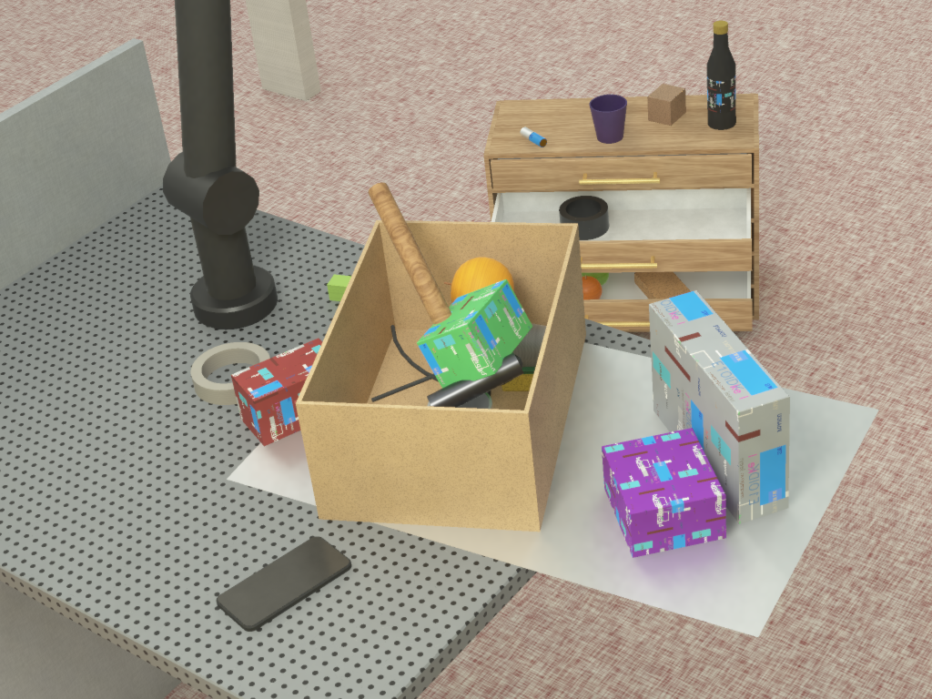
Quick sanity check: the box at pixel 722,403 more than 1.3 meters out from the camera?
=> yes
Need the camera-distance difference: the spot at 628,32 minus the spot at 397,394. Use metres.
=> Roughly 2.85 meters.
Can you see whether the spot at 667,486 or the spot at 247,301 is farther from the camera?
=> It would be the spot at 247,301.
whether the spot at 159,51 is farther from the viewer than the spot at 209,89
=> yes
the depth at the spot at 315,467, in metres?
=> Somewhere near 1.91 meters.
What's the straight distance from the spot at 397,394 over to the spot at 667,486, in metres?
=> Estimated: 0.43 meters.
